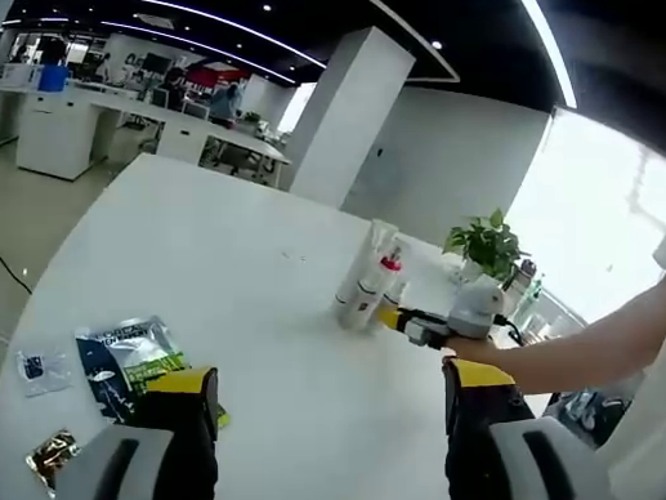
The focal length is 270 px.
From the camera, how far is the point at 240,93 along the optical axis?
346.5cm

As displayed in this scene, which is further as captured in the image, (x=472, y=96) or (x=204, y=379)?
(x=472, y=96)

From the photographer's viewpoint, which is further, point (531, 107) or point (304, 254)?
point (531, 107)

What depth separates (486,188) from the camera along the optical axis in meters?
2.42

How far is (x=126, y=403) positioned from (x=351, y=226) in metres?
1.03

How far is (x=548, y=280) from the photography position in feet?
5.97

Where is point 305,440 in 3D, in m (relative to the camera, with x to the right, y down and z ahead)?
(-0.027, 0.194, 0.228)

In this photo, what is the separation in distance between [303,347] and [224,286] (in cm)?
15.3

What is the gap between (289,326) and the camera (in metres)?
0.39

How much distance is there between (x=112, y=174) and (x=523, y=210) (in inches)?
158.50

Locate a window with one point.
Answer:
(599, 213)

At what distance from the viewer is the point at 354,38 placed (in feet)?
7.71

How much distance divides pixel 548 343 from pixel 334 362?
0.31m

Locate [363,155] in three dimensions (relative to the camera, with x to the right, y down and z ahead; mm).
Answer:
(350, -1060, 2920)

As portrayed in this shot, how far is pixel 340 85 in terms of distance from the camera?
2.38m

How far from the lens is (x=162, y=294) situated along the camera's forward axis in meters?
0.31

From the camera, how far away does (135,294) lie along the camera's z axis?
11.08 inches

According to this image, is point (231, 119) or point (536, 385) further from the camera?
point (231, 119)
